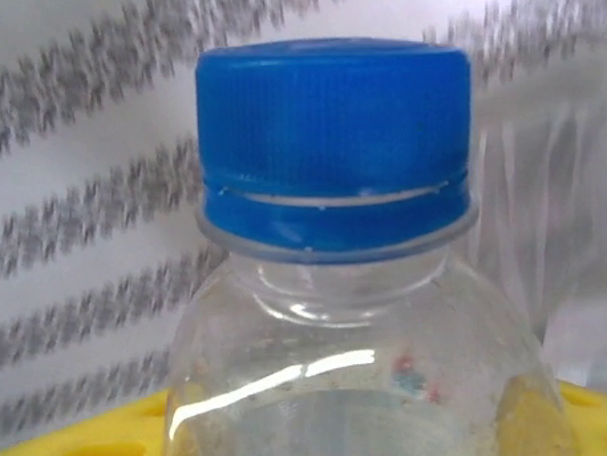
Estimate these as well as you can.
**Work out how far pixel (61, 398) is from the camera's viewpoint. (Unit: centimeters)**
83.5 cm

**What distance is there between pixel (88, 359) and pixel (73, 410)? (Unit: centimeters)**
13.2 cm

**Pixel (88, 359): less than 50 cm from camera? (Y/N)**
N

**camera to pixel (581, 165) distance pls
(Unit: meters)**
0.448 m

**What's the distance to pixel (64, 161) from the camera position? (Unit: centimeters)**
57.8 cm

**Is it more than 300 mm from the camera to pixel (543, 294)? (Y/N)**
Y

